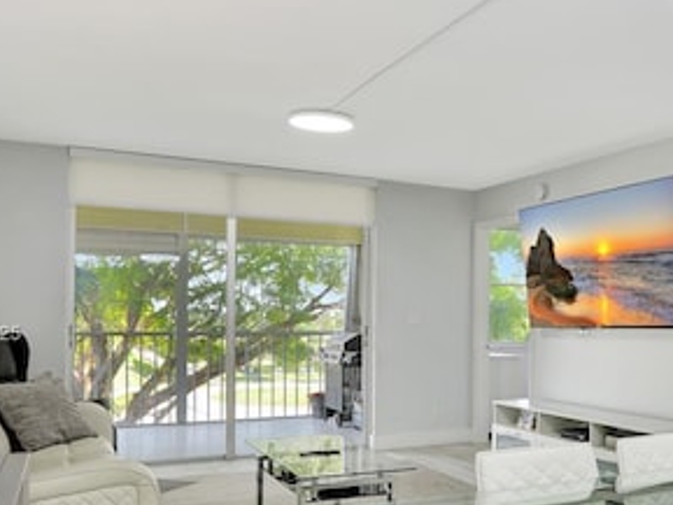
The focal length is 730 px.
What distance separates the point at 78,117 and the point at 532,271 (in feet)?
10.9

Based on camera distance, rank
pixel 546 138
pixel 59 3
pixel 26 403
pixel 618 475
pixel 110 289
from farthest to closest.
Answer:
pixel 110 289
pixel 546 138
pixel 26 403
pixel 59 3
pixel 618 475

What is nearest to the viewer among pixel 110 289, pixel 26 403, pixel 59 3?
pixel 59 3

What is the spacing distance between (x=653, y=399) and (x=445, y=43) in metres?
2.85

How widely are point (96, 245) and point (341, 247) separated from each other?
1.95 meters

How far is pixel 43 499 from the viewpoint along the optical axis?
2510mm

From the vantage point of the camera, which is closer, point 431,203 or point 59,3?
point 59,3

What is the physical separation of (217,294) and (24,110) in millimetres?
2008

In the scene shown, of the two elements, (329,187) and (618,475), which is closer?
(618,475)

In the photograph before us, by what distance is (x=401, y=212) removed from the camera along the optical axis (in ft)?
21.8

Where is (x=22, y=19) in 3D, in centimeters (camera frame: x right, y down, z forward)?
(-126, -94, 347)

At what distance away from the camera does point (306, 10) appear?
3112mm

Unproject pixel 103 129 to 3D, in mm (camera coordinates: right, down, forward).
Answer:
(-1472, -779, 5288)

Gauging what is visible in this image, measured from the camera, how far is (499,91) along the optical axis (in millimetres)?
3966

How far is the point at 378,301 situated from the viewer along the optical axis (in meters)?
6.52

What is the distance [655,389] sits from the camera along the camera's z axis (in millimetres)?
4636

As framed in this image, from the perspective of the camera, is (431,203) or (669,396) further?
(431,203)

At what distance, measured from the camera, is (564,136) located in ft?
15.8

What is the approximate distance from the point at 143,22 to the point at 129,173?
2796 millimetres

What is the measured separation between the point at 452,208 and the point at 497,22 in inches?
153

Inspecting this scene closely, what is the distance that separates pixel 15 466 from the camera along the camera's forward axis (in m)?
1.55

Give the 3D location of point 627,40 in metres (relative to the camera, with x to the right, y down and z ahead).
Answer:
(1.27, -0.92, 3.13)

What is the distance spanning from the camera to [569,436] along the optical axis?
515 centimetres
